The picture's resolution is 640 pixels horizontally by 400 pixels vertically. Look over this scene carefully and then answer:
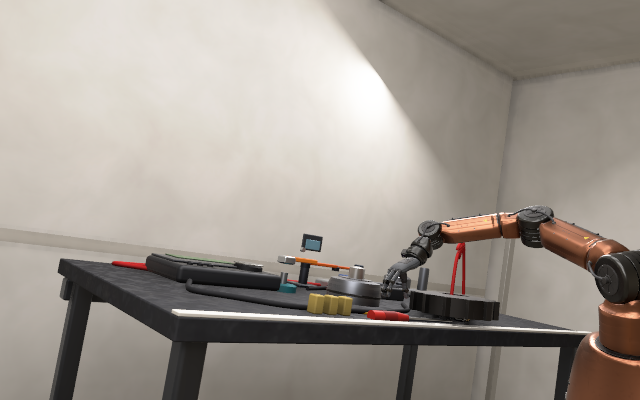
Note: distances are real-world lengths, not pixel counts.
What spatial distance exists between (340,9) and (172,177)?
1403 mm

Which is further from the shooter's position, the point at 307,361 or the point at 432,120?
the point at 432,120

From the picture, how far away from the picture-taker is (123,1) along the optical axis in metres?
2.308

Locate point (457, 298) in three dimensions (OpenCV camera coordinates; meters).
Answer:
(0.430, 0.308, 1.671)

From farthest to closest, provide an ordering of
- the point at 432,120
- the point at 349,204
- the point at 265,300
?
the point at 432,120 → the point at 349,204 → the point at 265,300

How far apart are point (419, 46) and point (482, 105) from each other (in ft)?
2.528

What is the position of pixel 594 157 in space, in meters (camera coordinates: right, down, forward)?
(1.863, -0.288, 3.625)

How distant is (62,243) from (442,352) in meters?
2.624

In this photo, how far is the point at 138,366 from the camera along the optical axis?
2.403m

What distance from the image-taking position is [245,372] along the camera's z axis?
275.2 centimetres

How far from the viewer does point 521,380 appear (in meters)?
3.742

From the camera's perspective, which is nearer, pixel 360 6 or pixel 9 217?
pixel 9 217

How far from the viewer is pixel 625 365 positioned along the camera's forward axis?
3.747ft

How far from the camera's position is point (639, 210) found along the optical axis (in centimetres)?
334.9

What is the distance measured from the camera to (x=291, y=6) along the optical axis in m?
2.853

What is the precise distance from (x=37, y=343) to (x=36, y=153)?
76.1cm

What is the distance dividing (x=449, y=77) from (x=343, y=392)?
2191 mm

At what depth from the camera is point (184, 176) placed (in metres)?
2.509

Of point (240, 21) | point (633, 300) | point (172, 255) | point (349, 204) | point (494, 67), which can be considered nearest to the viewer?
point (633, 300)

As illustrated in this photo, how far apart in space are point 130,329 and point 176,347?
1.419 metres

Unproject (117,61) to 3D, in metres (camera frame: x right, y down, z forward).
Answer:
(-0.872, -0.597, 2.301)

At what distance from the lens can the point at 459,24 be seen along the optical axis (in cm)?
339.5

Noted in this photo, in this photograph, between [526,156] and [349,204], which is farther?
[526,156]
